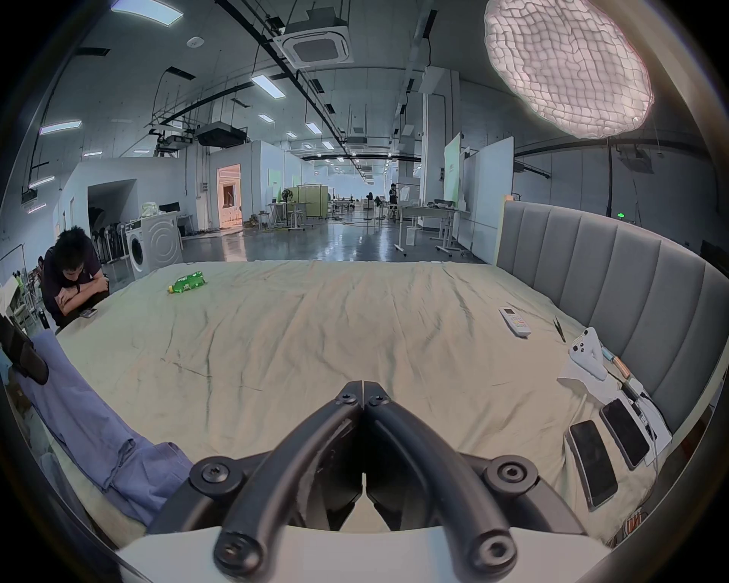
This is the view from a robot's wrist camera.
Query: The spot at 477,268 and the spot at 471,410: which of them is farther from the lens?
A. the spot at 477,268 B. the spot at 471,410
Result: A
Query: The spot at 514,300 and the spot at 376,144: which of them is farther from the lens?
A. the spot at 514,300 B. the spot at 376,144
Result: B
Query: The spot at 311,112 and the spot at 227,311: which of them is farther from the lens?
A. the spot at 311,112 B. the spot at 227,311
Result: A
Query: From where this photo was taken, how far away is the spot at 246,306?
A. 56.3 cm B. 80.1 cm
Result: A
